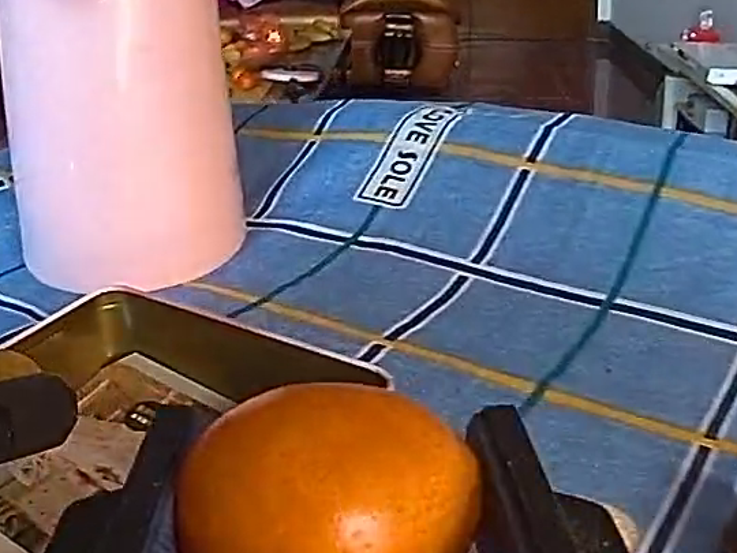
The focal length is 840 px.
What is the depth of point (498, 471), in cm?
9.7
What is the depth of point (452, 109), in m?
0.535
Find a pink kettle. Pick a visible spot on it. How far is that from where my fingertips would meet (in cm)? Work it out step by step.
Where the fingertips would meet: pixel (336, 443), depth ≈ 12.9 cm
Pink kettle: pixel (123, 89), depth ≈ 42.1 cm
Forward = object depth − fingertip depth = 42.1 − 12.9 = 29.2 cm
Right of the fingertips ≈ -10.7 cm
Down from the fingertips ≈ -9.9 cm
Total distance = √(forward² + right² + down²) = √(29.2² + (-10.7)² + (-9.9)²) = 32.6 cm
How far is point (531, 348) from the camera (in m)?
0.382
